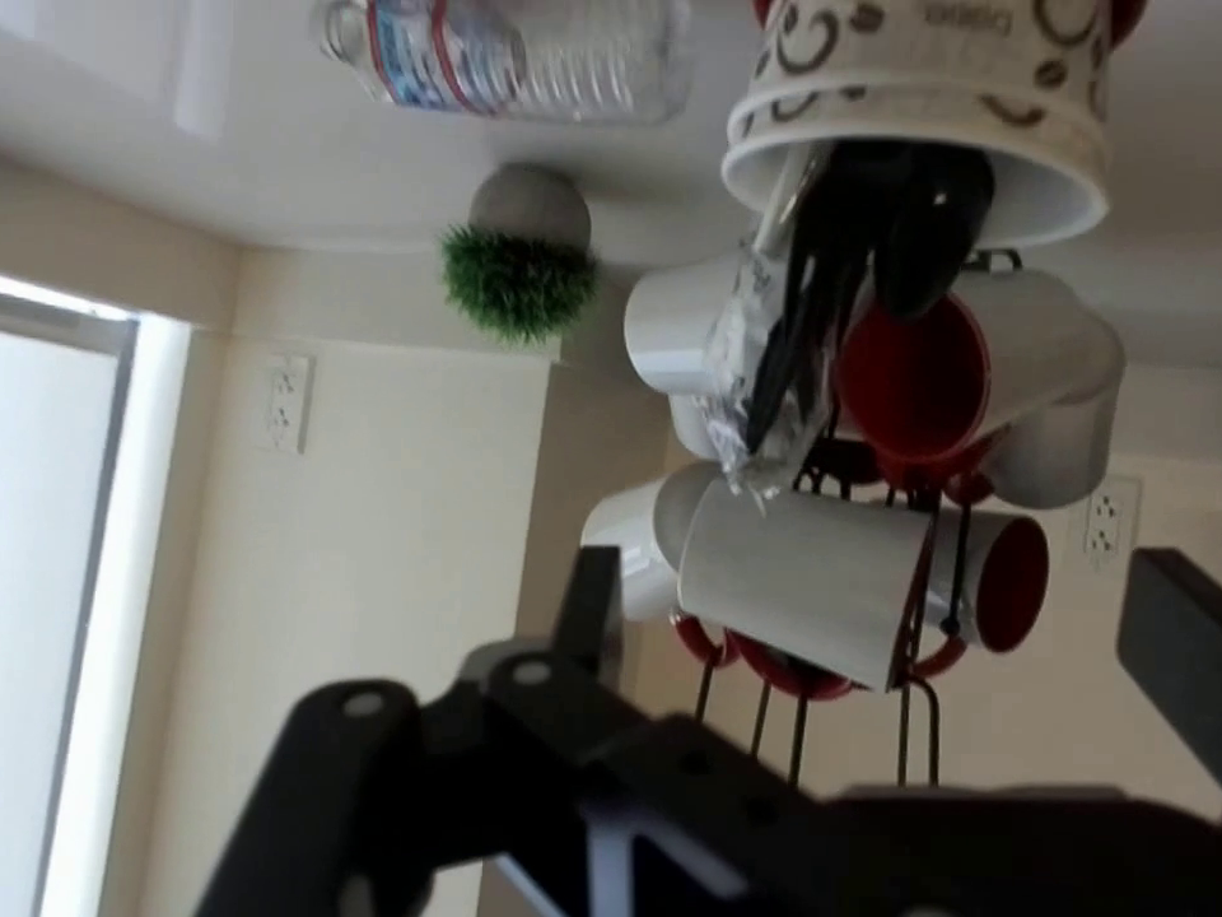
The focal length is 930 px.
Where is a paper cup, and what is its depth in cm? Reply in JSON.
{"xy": [929, 77], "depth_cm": 17.7}
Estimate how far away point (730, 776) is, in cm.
8.8
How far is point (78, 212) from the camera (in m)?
0.925
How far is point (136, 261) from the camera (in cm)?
98.6
